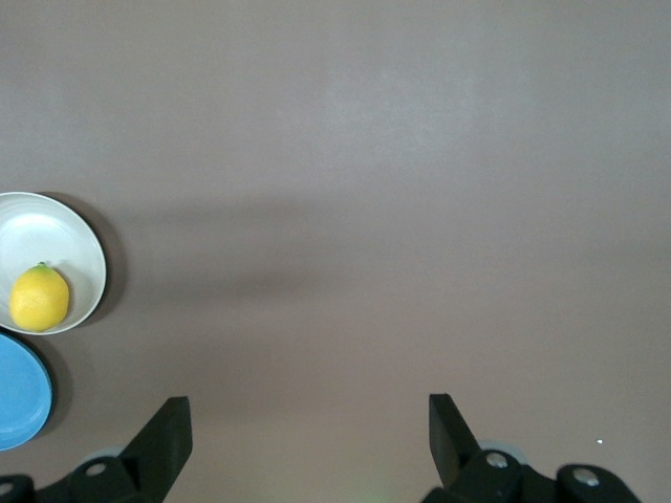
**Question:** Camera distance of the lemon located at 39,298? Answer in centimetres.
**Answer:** Roughly 50.3 centimetres from the viewpoint.

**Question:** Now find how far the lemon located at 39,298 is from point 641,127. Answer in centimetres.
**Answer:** 82.0 centimetres or so.

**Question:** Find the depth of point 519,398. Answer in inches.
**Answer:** Its depth is about 24.6 inches.

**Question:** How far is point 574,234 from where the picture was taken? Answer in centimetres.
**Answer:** Looks like 57.5 centimetres.

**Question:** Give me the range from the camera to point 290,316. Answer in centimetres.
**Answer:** Depth: 58.5 centimetres.

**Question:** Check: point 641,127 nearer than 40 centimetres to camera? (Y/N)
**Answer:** N

